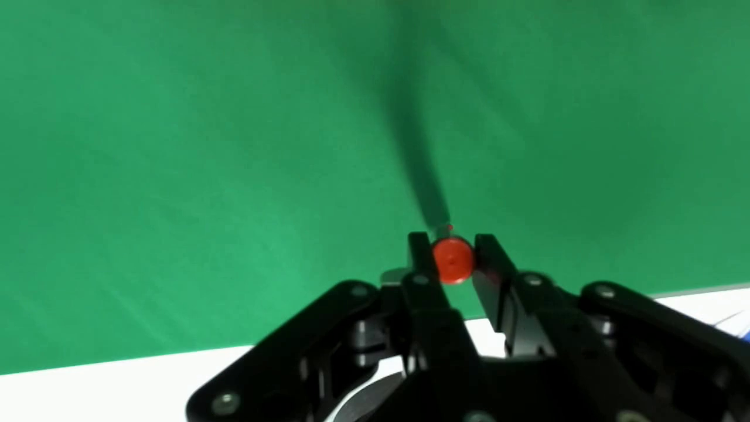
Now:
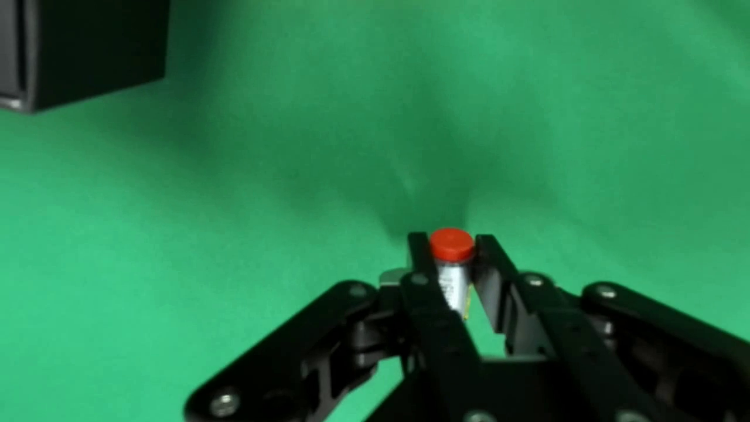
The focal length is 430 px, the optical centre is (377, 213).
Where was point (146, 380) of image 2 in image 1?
[75, 141]
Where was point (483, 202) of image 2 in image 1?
[384, 26]
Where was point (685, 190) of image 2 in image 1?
[552, 51]
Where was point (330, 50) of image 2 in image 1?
out of view
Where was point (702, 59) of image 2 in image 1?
out of view
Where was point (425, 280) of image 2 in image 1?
on the gripper
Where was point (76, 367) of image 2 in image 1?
[9, 115]
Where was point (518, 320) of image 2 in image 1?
on the gripper
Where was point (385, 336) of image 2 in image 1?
on the gripper
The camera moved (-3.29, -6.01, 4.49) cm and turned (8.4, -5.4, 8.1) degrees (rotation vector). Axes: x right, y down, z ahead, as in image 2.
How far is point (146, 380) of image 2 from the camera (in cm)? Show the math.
In image 1: (75, 141)
Lens distortion: small
With the camera's turn undone = (75, 141) rotated by (-8.4, 5.4, -8.1) degrees = (131, 244)
Disparity in y = 244 - 380 = -136 px
Pixels from centre = 244 - 213 = 31 px
Depth = (focal length · move down - pixels from centre · move ahead) / disparity = (430 · (-6.01) - 31 · 4.49) / (-136) = (-2584.3 - 139.19) / (-136) = -2723.49 / (-136) = 20.0 cm
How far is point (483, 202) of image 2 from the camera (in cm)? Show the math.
In image 1: (384, 26)
Lens distortion: small
With the camera's turn undone = (384, 26) rotated by (-8.4, 5.4, -8.1) degrees = (402, 94)
Disparity in y = 94 - 202 = -108 px
Pixels from centre = 94 - 213 = -119 px
Depth = (focal length · move down - pixels from centre · move ahead) / disparity = (430 · (-6.01) - (-119) · 4.49) / (-108) = (-2584.3 - (-534.31)) / (-108) = -2049.99 / (-108) = 19.0 cm
